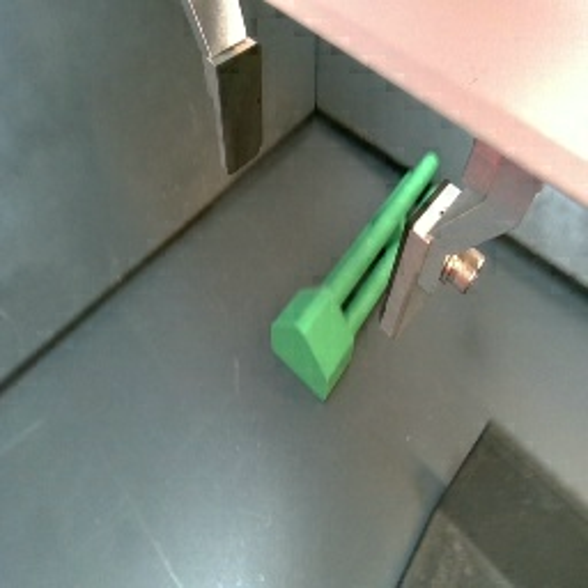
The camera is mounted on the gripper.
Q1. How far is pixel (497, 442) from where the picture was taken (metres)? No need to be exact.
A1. Pixel (497, 442) sits about 0.16 metres away.

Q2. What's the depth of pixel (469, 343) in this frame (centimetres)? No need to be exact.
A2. Around 22 centimetres.

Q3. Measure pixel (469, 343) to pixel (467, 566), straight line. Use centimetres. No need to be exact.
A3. Close to 10 centimetres.

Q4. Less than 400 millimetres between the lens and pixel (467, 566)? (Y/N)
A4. Y

